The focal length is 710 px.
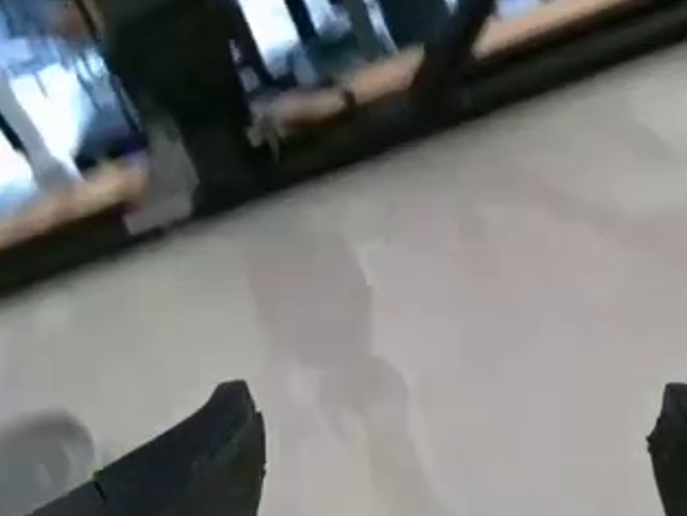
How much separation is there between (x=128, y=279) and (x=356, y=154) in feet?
0.60

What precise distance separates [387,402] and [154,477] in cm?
24.5

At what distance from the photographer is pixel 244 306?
42.2cm

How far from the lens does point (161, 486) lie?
73 millimetres

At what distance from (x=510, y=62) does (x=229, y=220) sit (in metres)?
0.23

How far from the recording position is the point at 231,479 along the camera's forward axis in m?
0.09

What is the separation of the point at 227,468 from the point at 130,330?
0.38 m

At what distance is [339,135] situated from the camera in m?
0.52

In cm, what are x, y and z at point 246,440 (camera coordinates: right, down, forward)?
(-1.3, 2.4, 9.3)

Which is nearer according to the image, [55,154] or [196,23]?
[196,23]

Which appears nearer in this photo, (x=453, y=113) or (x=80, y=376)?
(x=80, y=376)

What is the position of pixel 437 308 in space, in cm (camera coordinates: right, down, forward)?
(4.8, 2.5, 35.3)

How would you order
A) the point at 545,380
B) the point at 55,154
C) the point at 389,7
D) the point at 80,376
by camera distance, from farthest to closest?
the point at 55,154 → the point at 389,7 → the point at 80,376 → the point at 545,380

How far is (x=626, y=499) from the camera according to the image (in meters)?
0.23

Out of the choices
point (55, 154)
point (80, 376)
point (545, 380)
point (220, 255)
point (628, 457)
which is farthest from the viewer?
point (55, 154)

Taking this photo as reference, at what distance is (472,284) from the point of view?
1.173ft

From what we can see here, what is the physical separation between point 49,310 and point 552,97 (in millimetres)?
382

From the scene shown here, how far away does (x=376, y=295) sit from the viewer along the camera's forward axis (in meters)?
0.38

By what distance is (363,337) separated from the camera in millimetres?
357

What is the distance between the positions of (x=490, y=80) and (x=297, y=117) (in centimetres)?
14.7

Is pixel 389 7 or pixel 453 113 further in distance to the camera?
pixel 389 7

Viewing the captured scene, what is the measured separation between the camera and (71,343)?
0.46m

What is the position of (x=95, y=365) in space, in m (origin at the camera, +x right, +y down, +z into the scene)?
(-0.146, 0.064, 0.428)
